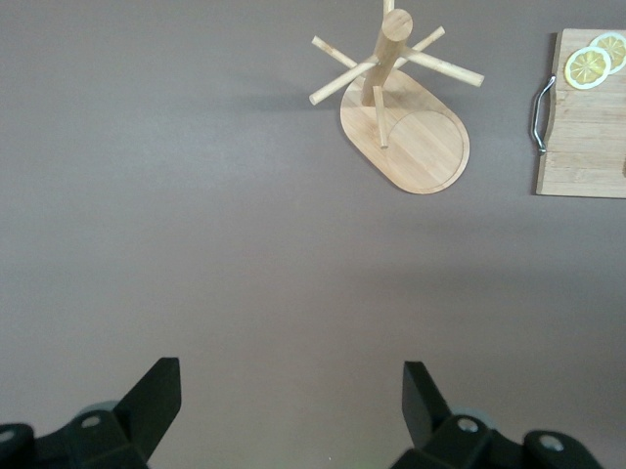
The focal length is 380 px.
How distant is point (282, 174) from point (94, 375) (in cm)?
49.7

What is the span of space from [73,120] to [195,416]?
0.55 m

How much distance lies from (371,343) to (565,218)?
374 millimetres

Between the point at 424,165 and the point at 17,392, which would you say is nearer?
the point at 424,165

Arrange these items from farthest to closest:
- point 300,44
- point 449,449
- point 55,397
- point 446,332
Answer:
point 55,397 > point 446,332 > point 300,44 > point 449,449

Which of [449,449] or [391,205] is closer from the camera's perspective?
[449,449]

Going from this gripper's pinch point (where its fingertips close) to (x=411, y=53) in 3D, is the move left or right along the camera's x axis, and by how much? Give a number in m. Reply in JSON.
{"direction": "right", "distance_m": 0.096}

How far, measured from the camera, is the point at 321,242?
624 mm

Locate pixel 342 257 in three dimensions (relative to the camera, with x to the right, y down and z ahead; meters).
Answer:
(0.044, 0.031, 0.626)

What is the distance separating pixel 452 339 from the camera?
0.64 metres

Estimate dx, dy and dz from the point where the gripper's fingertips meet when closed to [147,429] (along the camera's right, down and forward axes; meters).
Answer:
(-0.045, 0.000, -0.042)

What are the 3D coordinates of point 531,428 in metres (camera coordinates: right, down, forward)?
(0.378, 0.333, 0.659)

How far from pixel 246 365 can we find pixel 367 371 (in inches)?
8.27

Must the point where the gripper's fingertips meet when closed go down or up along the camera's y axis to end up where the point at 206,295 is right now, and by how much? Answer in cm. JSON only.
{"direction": "down", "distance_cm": 3.5}

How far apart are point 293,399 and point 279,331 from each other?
128 millimetres

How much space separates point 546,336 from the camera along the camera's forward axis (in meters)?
0.63

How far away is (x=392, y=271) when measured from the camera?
0.63 meters

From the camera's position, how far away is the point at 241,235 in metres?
0.63

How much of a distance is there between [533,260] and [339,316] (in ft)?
1.08

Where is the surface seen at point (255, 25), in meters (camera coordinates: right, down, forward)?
(-0.092, -0.325, 0.575)

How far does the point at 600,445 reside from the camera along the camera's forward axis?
25.94 inches

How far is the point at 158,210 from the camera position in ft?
2.05

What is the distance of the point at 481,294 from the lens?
24.65 inches

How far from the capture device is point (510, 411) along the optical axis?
25.83 inches

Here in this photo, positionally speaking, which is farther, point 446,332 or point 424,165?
point 446,332

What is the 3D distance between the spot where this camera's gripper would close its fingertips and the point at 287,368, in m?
0.53

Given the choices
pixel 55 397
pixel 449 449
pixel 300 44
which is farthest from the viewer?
pixel 55 397
